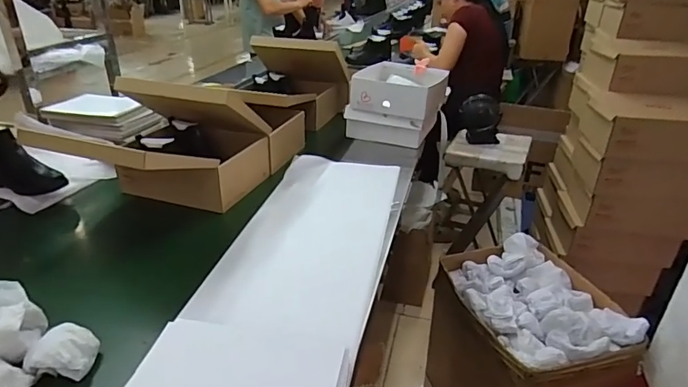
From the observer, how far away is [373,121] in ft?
4.821

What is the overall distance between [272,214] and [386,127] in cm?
52.3

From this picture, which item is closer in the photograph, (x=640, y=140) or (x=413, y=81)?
(x=640, y=140)

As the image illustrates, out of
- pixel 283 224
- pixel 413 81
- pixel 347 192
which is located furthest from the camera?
pixel 413 81

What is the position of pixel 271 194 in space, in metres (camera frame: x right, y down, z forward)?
(-0.198, 0.002, 1.247)

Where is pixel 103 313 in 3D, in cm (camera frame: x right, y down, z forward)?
(-64.8, 32.4, 123.5)

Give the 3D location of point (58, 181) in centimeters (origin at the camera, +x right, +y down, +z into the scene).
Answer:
(-70.3, -2.9, 112.8)

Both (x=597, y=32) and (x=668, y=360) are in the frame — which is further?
(x=597, y=32)

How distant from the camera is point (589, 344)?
3.409 feet

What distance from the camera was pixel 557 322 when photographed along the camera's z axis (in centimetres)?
111.5

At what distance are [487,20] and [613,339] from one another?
1.370 m

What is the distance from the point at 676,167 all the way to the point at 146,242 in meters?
1.464

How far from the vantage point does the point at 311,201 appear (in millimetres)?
1180

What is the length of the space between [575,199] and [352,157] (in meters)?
0.757

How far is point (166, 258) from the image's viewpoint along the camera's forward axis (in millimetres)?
1239

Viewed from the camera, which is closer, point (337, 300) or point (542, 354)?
point (337, 300)

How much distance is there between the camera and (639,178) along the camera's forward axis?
4.341 feet

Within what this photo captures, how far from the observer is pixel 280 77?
1783 millimetres

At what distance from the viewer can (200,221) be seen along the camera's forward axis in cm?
122.4

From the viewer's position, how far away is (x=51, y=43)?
4.775ft

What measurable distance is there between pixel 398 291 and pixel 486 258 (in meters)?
0.506

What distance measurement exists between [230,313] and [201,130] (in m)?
0.655

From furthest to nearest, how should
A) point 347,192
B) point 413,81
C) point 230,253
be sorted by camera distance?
point 413,81
point 347,192
point 230,253
